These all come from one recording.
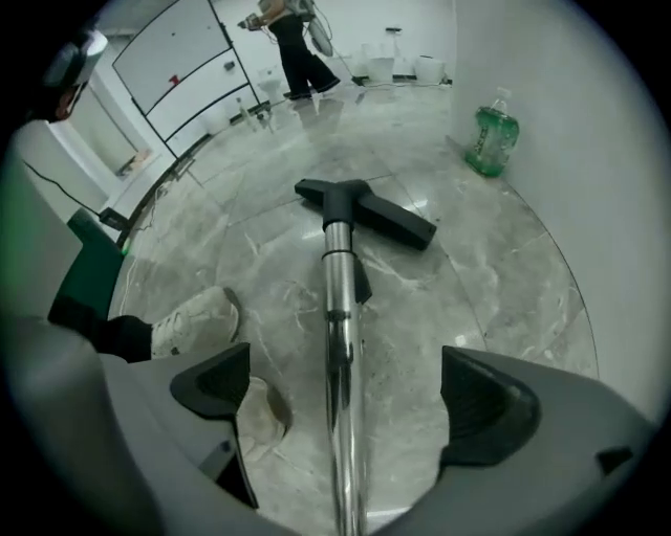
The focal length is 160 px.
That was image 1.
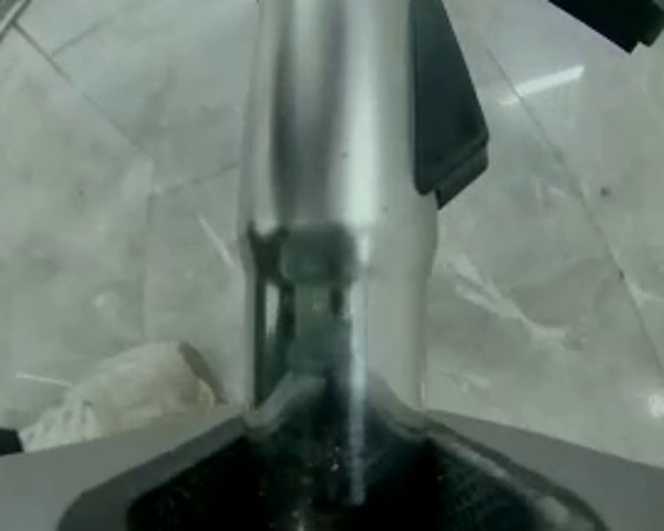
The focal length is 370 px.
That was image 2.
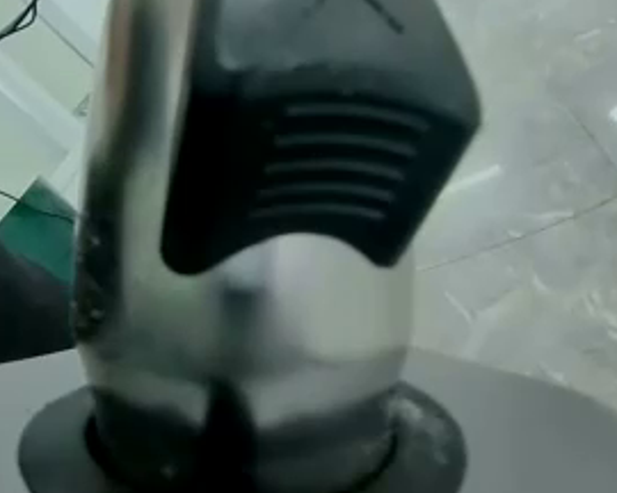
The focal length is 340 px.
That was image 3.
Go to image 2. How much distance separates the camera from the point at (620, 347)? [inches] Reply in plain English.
Around 8.8 in.
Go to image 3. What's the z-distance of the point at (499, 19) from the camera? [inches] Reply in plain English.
About 32.3 in.
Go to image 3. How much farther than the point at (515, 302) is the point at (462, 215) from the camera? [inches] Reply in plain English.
4.9 in, approximately.
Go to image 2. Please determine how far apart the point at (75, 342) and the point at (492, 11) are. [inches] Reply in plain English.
24.3 in
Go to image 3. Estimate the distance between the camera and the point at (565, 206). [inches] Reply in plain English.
About 20.9 in from the camera.
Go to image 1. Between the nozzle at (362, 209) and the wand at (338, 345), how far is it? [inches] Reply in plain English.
That's roughly 7.2 in.
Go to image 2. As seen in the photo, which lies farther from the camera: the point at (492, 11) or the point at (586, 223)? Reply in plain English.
Farther: the point at (492, 11)
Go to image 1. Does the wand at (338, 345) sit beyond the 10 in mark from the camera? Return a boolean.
False
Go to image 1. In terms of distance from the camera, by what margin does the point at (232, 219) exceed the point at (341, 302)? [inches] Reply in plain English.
8.6 in more distance.
